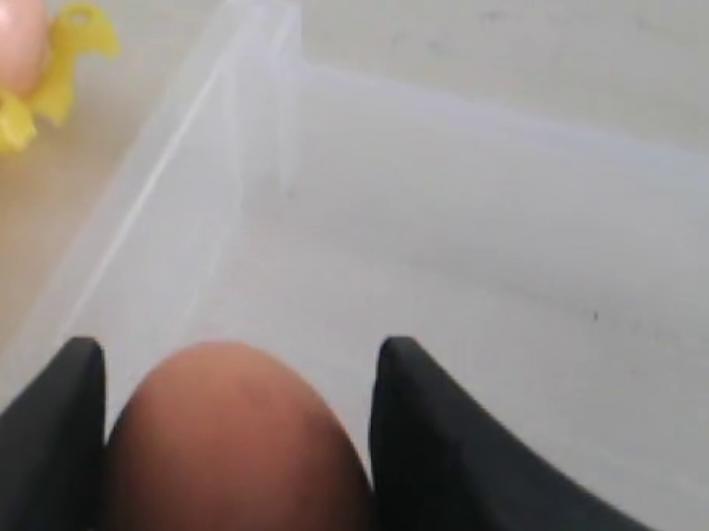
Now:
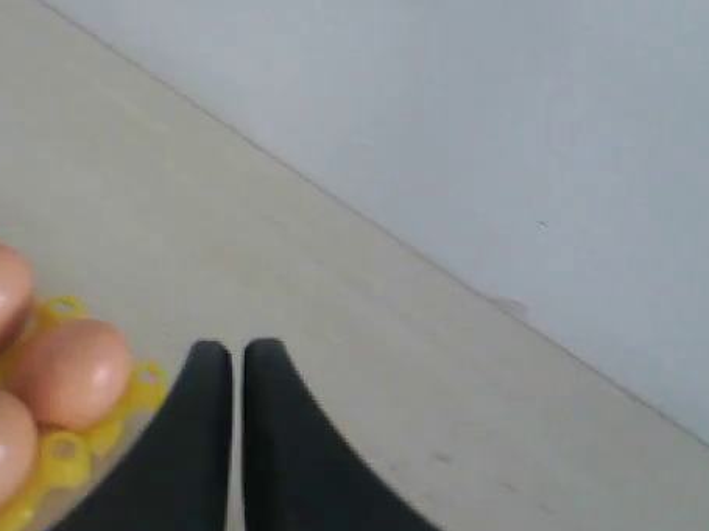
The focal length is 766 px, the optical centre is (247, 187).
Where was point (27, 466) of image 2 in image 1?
out of view
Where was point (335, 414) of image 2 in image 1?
[345, 24]
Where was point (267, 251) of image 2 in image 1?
out of view
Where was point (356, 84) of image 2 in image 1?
out of view
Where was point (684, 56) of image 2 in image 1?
out of view
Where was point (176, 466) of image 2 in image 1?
on the gripper
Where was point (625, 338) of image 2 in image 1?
out of view
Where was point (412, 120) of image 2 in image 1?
out of view
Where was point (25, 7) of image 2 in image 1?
out of view
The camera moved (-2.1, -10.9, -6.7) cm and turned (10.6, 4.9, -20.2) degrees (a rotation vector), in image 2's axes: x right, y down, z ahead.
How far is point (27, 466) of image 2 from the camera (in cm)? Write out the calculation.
In image 1: out of view, so can't triangulate
Estimated depth ~ 26.8 cm
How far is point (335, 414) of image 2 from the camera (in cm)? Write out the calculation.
In image 1: (345, 24)
Lens distortion: small
Without the rotation = (345, 24) rotated by (-10.6, -4.9, 20.2) degrees = (303, 197)
Disparity in y = 197 - 414 = -217 px
Pixels from centre = 197 - 187 = 10 px
Depth = (focal length * move down - pixels from centre * move ahead) / disparity = (766 * (-10.9) - 10 * (-6.7)) / (-217) = (-8349.4 - (-67)) / (-217) = -8282.4 / (-217) = 38.2 cm
